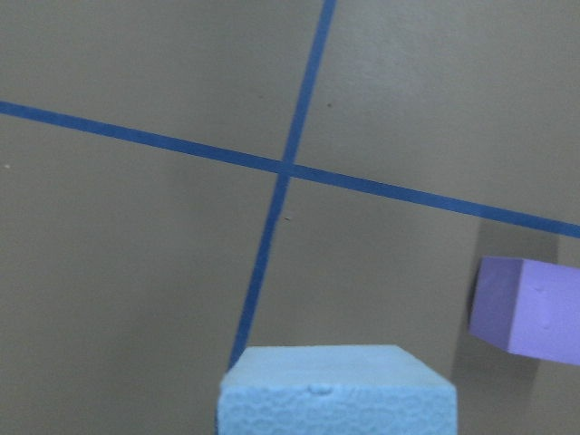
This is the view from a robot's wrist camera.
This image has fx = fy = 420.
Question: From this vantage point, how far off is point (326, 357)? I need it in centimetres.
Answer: Point (326, 357) sits about 12.0cm away.

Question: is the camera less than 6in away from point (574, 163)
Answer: No.

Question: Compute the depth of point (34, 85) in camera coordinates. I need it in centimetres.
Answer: Its depth is about 32.0cm.

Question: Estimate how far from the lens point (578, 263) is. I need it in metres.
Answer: Looks like 0.310m.

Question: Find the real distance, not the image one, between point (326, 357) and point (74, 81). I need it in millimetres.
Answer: That's roughly 302mm.

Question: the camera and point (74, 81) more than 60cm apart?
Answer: No.

